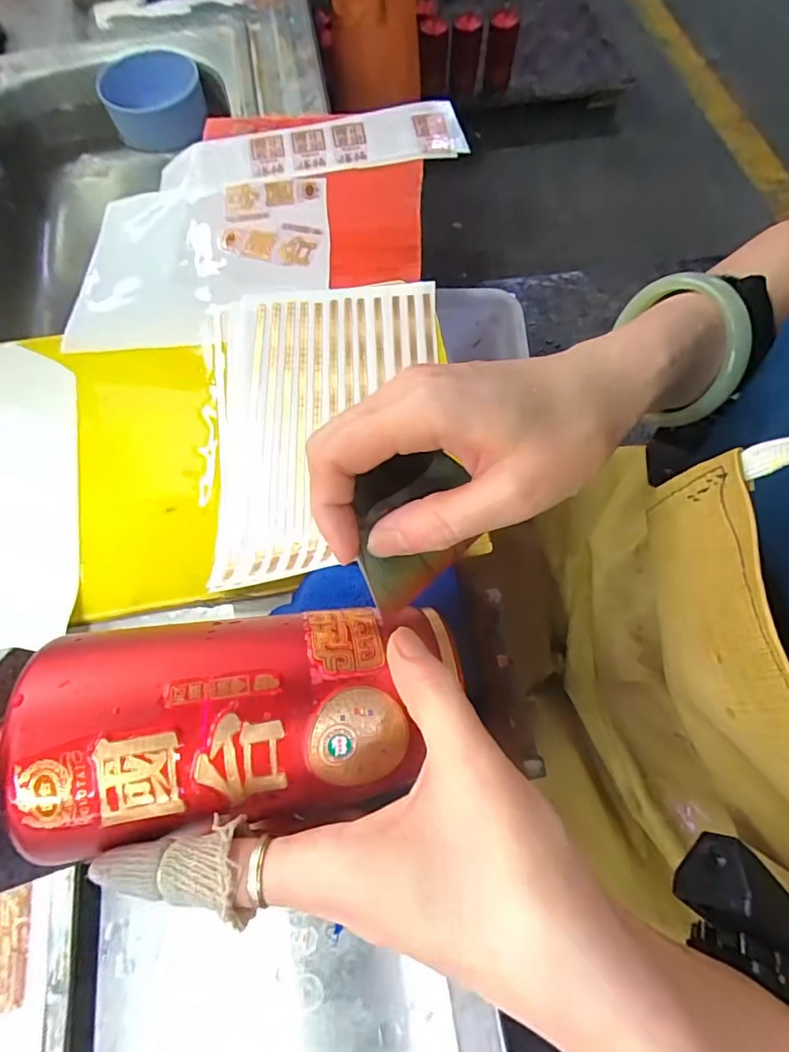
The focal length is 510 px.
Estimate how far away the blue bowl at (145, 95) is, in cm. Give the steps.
Endpoints: (100, 100), (205, 100)
True size ≈ 12.3 cm
Size in pixels = 205 - 100 = 105 px
Depth = focal length × true size / size in pixels = 510 × 12.3 / 105 = 59.7 cm
